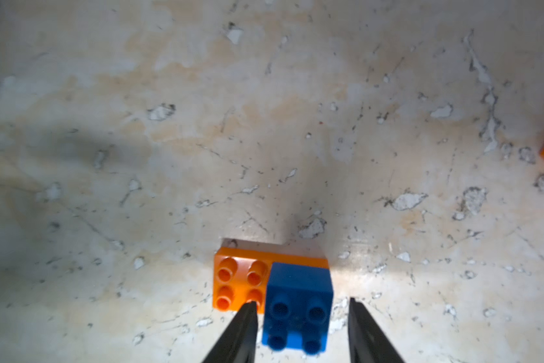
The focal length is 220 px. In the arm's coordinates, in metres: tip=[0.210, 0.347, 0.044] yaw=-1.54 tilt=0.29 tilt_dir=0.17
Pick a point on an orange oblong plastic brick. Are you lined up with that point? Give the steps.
Orange oblong plastic brick: pixel (237, 281)
Where the gripper would land: (294, 316)
Error right in the image ≈ -0.031 m
Error up in the image ≈ 0.003 m
Image right, in the arm's axes = (cos(yaw), sin(yaw)) = (cos(-1.54), sin(-1.54)) = (0.031, -1.000)
Image up, in the arm's axes = (-sin(yaw), cos(yaw)) = (1.000, 0.031)
Move = error right · image right + error up · image up = -0.031 · (0.031, -1.000) + 0.003 · (1.000, 0.031) = (0.002, 0.031) m
Goal = tip + move = (0.210, 0.347) + (0.002, 0.031) = (0.212, 0.378) m
Length of the move = √(0.002² + 0.031²) = 0.031 m
Lined up (within 0.02 m)? 0.031 ≥ 0.02, so no
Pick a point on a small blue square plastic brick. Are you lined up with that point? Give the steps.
Small blue square plastic brick: pixel (298, 294)
Where the gripper would land: (294, 316)
Error right in the image ≈ 0.001 m
Error up in the image ≈ 0.011 m
Image right, in the arm's axes = (cos(yaw), sin(yaw)) = (cos(-1.54), sin(-1.54)) = (0.031, -1.000)
Image up, in the arm's axes = (-sin(yaw), cos(yaw)) = (1.000, 0.031)
Move = error right · image right + error up · image up = 0.001 · (0.031, -1.000) + 0.011 · (1.000, 0.031) = (0.011, -0.001) m
Goal = tip + move = (0.210, 0.347) + (0.011, -0.001) = (0.221, 0.346) m
Length of the move = √(0.011² + (-0.001)²) = 0.011 m
Lined up (within 0.02 m)? 0.011 < 0.02, so yes
